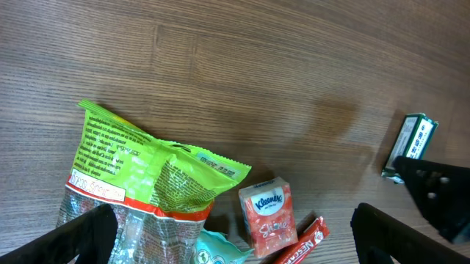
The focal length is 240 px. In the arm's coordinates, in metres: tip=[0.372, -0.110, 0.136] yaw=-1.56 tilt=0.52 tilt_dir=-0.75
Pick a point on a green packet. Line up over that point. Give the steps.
Green packet: at (154, 175)
Where the gripper would land: (185, 161)
Offset right in the picture ≈ -0.024 m
Offset up in the picture ≈ -0.008 m
Picture right, in the arm's axes = (cos(yaw), sin(yaw)) = (cos(-1.56), sin(-1.56)) = (0.011, -1.000)
Picture up, in the arm's axes = (-sin(yaw), cos(yaw)) = (1.000, 0.011)
Move = offset right × picture right + offset up × picture up = -0.024 × (0.011, -1.000) + (-0.008) × (1.000, 0.011) = (-0.008, 0.024) m
Target = tip + move = (0.372, -0.110) + (-0.008, 0.024) = (0.364, -0.086) m
Distance to move = √((-0.008)² + 0.024²) = 0.025 m
Lined up before moving (within 0.02 m)? 0.025 ≥ 0.02, so no
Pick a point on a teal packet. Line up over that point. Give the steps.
Teal packet: at (214, 251)
Where the gripper would land: (185, 161)
Offset right in the picture ≈ 0.030 m
Offset up in the picture ≈ -0.094 m
Picture right, in the arm's axes = (cos(yaw), sin(yaw)) = (cos(-1.56), sin(-1.56)) = (0.011, -1.000)
Picture up, in the arm's axes = (-sin(yaw), cos(yaw)) = (1.000, 0.011)
Move = offset right × picture right + offset up × picture up = 0.030 × (0.011, -1.000) + (-0.094) × (1.000, 0.011) = (-0.094, -0.031) m
Target = tip + move = (0.372, -0.110) + (-0.094, -0.031) = (0.278, -0.141) m
Distance to move = √((-0.094)² + (-0.031)²) = 0.099 m
Lined up before moving (within 0.02 m)? 0.099 ≥ 0.02, so no
